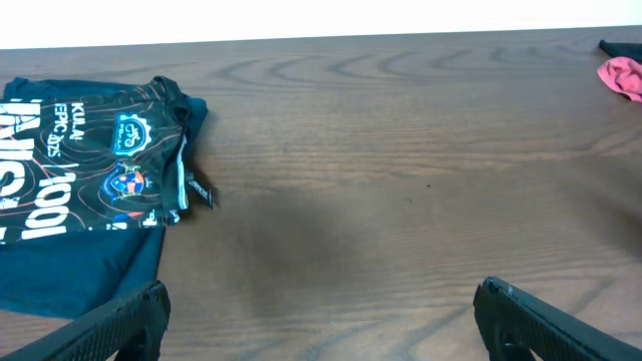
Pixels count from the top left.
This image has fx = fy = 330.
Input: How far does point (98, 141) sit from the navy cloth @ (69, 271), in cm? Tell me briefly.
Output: Going straight from the navy cloth @ (69, 271) to point (98, 141) covers 13.7 cm.
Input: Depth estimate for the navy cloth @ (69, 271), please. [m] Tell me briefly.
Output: The navy cloth @ (69, 271) sits 0.294 m from the camera.
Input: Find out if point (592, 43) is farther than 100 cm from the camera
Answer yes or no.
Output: no
